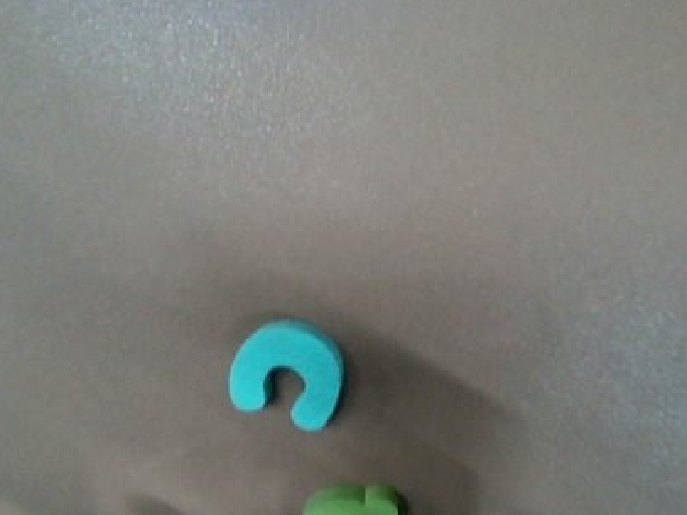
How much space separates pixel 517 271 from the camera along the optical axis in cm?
14.5

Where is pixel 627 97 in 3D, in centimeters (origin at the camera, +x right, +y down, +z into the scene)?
(6.0, -3.4, 14.0)

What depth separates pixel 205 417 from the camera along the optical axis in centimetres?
15.3

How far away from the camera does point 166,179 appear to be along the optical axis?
0.15 m

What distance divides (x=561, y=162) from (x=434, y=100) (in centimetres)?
3.0

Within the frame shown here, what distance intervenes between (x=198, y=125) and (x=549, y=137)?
0.249 feet

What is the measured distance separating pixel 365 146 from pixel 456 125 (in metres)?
0.02

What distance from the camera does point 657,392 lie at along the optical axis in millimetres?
147

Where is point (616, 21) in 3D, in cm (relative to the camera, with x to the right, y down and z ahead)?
(5.7, -4.9, 13.9)

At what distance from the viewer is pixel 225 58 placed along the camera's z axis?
0.471ft

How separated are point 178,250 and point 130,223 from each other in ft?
0.04

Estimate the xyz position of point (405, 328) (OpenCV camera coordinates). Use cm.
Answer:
(1.4, 1.6, 14.8)

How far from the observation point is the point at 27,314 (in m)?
0.15

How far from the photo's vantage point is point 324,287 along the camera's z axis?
0.15 metres

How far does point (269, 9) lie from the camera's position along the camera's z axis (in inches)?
5.59

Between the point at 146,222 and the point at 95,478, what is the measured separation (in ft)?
0.21

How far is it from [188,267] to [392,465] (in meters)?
0.07

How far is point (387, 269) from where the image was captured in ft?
0.48
